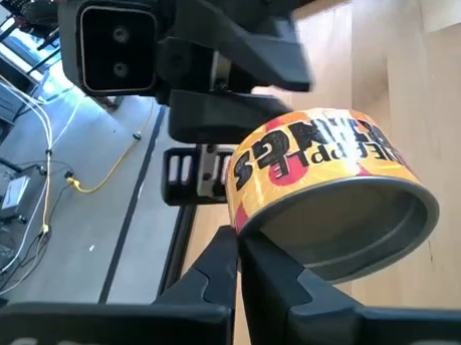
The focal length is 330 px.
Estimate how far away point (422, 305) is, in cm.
30.3
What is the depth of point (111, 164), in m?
2.504
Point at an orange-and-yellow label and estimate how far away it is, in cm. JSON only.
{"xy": [318, 145], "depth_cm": 10.1}
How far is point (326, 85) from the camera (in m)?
0.502
